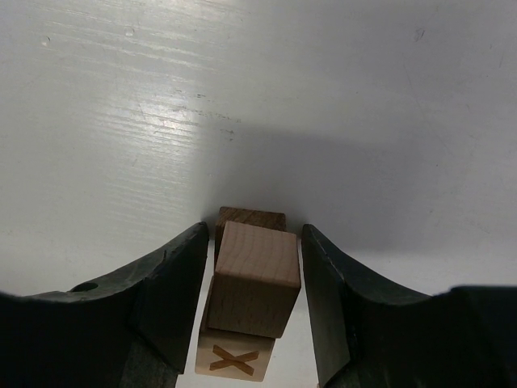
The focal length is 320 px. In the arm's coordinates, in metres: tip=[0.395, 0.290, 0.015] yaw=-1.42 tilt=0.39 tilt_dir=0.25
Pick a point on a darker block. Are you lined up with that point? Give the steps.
Darker block: pixel (250, 217)
Where the gripper would land: (253, 231)
Gap right in the image ≈ 0.000 m
Gap up in the image ≈ 0.011 m
Image right, in the arm's axes = (cos(yaw), sin(yaw)) = (cos(-1.42), sin(-1.42)) = (0.150, -0.989)
Image up, in the arm's axes = (-sin(yaw), cos(yaw)) = (0.989, 0.150)
Move = gap right × image right + gap up × image up = 0.000 × (0.150, -0.989) + 0.011 × (0.989, 0.150) = (0.011, 0.002) m
Target = tip + move = (0.395, 0.290) + (0.011, 0.002) = (0.406, 0.292) m
Distance to move = √(0.011² + 0.002²) = 0.011 m
Lined up (within 0.02 m)? 0.011 < 0.02, so yes
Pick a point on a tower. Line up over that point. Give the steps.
Tower: pixel (234, 360)
Where the gripper would land: (253, 231)
Gap right in the image ≈ -0.005 m
Gap up in the image ≈ -0.032 m
Image right, in the arm's axes = (cos(yaw), sin(yaw)) = (cos(-1.42), sin(-1.42)) = (0.150, -0.989)
Image up, in the arm's axes = (-sin(yaw), cos(yaw)) = (0.989, 0.150)
Move = gap right × image right + gap up × image up = -0.005 × (0.150, -0.989) + (-0.032) × (0.989, 0.150) = (-0.032, 0.000) m
Target = tip + move = (0.395, 0.290) + (-0.032, 0.000) = (0.363, 0.290) m
Distance to move = √((-0.032)² + 0.000²) = 0.032 m
Lined up to begin with (within 0.02 m)? 0.032 ≥ 0.02, so no
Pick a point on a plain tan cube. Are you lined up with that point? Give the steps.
Plain tan cube: pixel (254, 279)
Where the gripper would land: (253, 231)
Gap right in the image ≈ 0.004 m
Gap up in the image ≈ 0.011 m (measured in the arm's xy plane; from this camera angle, the point appears below the landing spot)
Image right, in the arm's axes = (cos(yaw), sin(yaw)) = (cos(-1.42), sin(-1.42)) = (0.150, -0.989)
Image up, in the arm's axes = (-sin(yaw), cos(yaw)) = (0.989, 0.150)
Move = gap right × image right + gap up × image up = 0.004 × (0.150, -0.989) + 0.011 × (0.989, 0.150) = (0.011, -0.002) m
Target = tip + move = (0.395, 0.290) + (0.011, -0.002) = (0.406, 0.288) m
Distance to move = √(0.011² + (-0.002)²) = 0.011 m
Lined up (within 0.02 m)? 0.011 < 0.02, so yes
